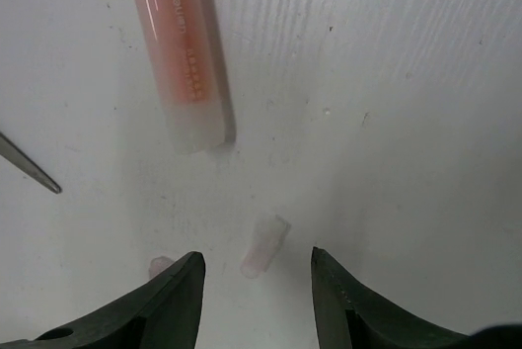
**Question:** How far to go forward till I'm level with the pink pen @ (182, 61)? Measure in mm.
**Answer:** Around 42 millimeters.

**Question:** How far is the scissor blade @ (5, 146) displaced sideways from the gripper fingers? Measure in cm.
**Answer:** 13.9 centimeters to the left.

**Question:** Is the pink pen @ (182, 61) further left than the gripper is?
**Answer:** Yep.

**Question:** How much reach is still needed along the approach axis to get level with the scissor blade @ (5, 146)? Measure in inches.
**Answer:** Around 3.1 inches.

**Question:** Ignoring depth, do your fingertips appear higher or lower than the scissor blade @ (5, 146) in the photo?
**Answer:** Lower.

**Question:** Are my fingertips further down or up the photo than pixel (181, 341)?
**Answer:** Up.

